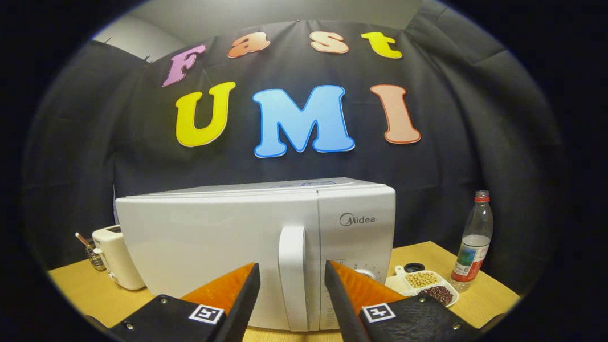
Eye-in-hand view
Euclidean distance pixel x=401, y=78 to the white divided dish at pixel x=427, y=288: 88cm
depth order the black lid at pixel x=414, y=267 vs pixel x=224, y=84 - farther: Pixel x=224, y=84
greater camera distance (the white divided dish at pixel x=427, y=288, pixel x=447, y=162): Pixel x=447, y=162
